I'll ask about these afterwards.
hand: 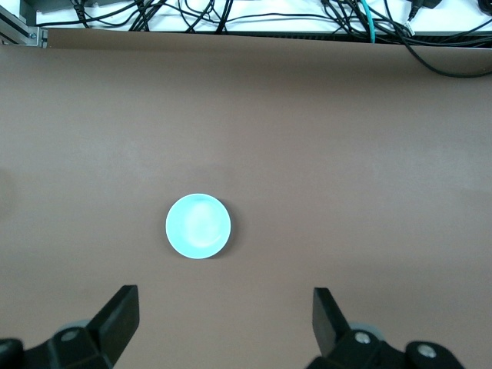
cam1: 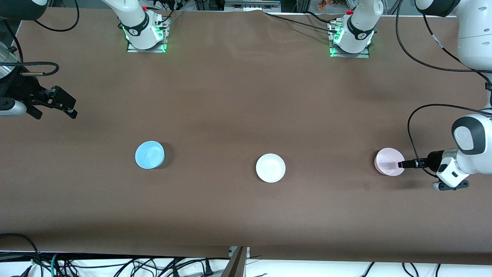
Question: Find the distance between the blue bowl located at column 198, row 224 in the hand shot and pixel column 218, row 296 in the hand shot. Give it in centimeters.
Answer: 14.6 centimetres

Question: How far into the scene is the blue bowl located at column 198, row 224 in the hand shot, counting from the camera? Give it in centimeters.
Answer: 58.5 centimetres

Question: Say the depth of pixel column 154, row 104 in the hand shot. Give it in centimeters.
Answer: 60.6 centimetres

